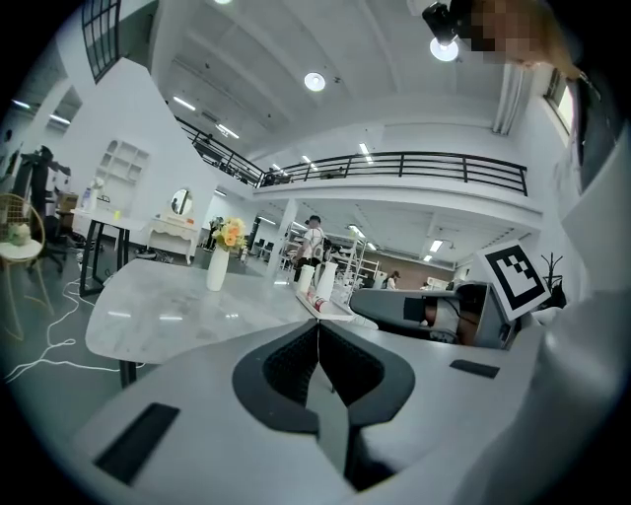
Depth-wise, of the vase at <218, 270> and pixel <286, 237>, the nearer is the vase at <218, 270>.
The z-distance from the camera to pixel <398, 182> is 2.54 meters.
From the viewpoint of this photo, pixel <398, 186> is 2.55 meters away.
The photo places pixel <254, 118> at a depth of 5.26 meters.
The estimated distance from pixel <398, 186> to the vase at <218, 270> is 3.12 meters.
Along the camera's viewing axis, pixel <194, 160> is 2.61 meters out.
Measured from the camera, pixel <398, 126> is 3.17 meters away.
